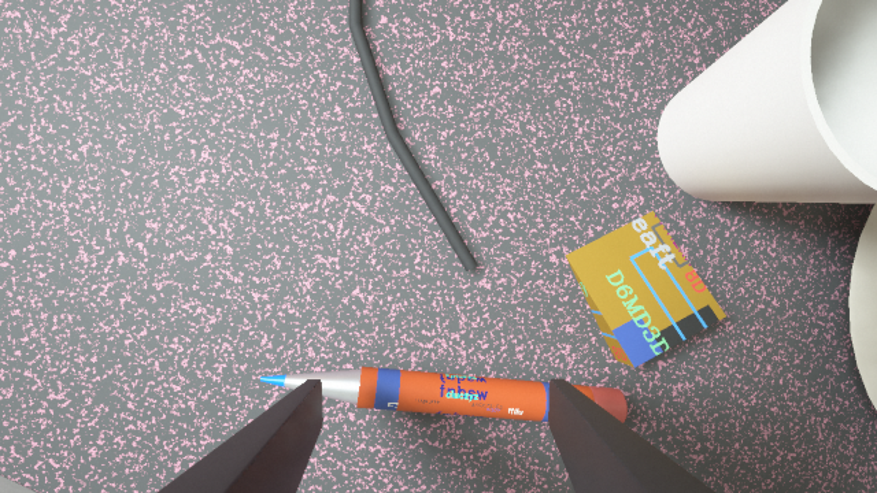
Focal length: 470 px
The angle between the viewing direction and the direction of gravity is 8 deg.
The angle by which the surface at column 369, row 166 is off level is 0 deg.
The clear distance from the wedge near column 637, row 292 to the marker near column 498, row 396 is 1.0 cm.
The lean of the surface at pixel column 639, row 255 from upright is 72 deg.
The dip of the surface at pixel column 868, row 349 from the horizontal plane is 16 deg.
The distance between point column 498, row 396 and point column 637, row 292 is 7.1 cm.
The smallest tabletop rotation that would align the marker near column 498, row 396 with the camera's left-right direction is 7 deg.
